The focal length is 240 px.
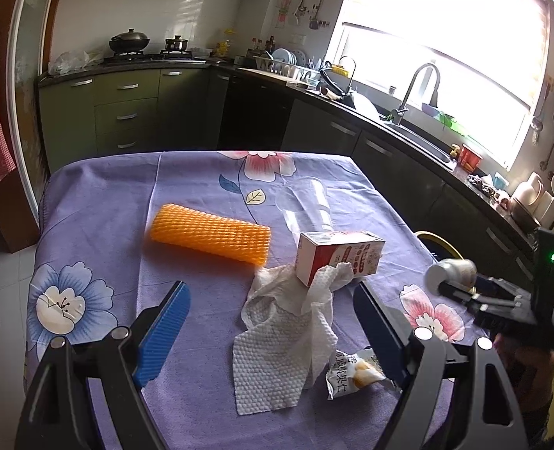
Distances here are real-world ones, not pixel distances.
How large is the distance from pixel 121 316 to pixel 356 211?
415mm

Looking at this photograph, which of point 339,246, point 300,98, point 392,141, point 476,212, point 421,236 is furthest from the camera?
point 300,98

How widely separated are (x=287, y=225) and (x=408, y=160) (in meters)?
0.711

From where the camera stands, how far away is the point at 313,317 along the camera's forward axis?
211 millimetres

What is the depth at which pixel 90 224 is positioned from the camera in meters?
0.251

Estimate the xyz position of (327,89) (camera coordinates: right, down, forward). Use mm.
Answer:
(232, -609, 946)

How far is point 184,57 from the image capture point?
1.455m

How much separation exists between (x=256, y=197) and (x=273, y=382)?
0.283 metres

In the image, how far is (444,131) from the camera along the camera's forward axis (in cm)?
106.1

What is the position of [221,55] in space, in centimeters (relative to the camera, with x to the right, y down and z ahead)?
(-50.6, -157.1, 177.9)

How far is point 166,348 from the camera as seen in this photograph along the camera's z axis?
0.083 meters

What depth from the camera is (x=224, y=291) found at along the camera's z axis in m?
0.248

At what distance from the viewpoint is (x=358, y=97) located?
107.9 cm

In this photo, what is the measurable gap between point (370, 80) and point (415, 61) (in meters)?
0.364

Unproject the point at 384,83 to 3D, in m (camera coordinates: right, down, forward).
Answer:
(0.726, -0.936, 1.280)

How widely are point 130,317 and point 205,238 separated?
12.0 centimetres

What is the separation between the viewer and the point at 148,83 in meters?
1.255

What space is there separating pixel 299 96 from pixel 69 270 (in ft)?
3.805

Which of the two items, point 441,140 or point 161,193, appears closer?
point 161,193

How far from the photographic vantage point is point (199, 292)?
23.6cm

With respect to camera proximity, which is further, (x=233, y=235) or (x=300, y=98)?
(x=300, y=98)

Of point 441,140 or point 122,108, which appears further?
point 122,108

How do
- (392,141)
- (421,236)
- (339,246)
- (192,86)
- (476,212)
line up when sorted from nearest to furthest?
1. (339,246)
2. (421,236)
3. (476,212)
4. (392,141)
5. (192,86)
